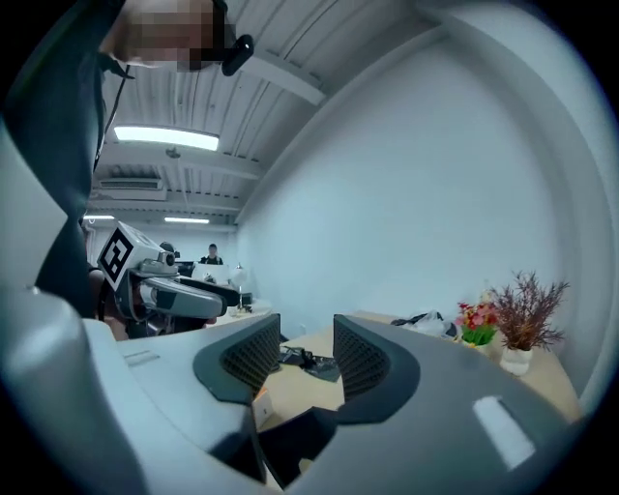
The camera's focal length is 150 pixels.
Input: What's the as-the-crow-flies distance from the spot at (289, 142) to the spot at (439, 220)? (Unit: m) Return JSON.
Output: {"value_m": 1.653}
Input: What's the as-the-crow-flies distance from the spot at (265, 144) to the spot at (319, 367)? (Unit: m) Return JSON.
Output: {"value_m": 2.400}
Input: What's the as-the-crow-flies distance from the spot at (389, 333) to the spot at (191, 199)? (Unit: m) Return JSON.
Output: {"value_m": 3.950}
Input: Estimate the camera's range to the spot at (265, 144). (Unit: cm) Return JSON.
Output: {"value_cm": 178.4}
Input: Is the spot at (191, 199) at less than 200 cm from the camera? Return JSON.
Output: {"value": false}
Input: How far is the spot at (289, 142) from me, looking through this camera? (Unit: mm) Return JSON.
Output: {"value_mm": 1481}
